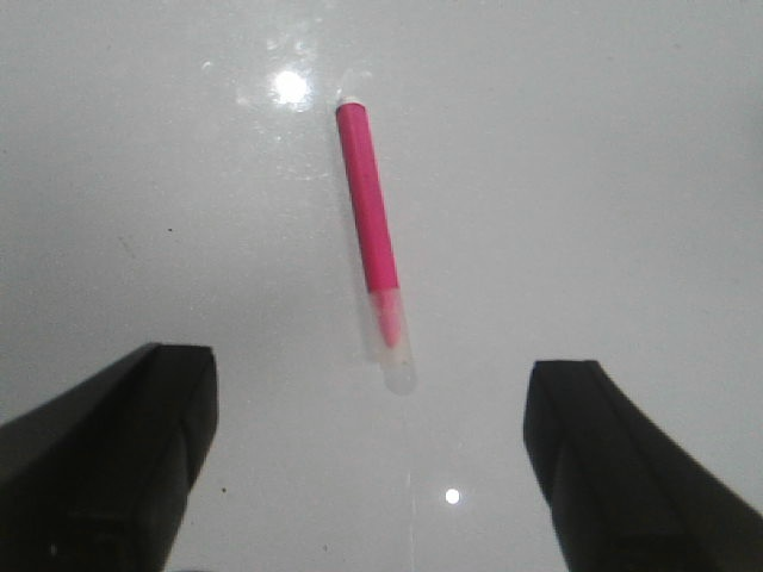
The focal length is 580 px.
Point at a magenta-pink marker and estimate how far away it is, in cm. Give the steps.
Pixel: (394, 346)
Edges: (350, 100), (396, 367)
Span in the image = sqrt((396 - 350)**2 + (367 - 100)**2) = 271 px
Actual span ~ 13.3 cm
Depth = focal length * actual span / span in the image = 580 * 13.3 / 271 = 28.5 cm
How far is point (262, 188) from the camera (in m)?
0.296
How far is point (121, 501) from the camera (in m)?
0.073
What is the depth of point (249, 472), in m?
0.270
